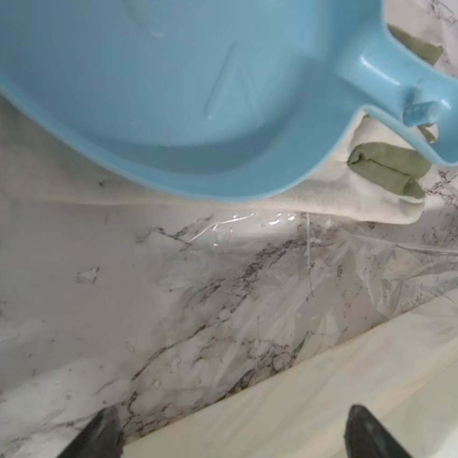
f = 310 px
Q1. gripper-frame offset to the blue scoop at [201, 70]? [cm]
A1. Move 1.0 cm to the left, 8.9 cm up and 7.1 cm forward.

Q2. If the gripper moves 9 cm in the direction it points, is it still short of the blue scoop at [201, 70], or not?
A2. No.

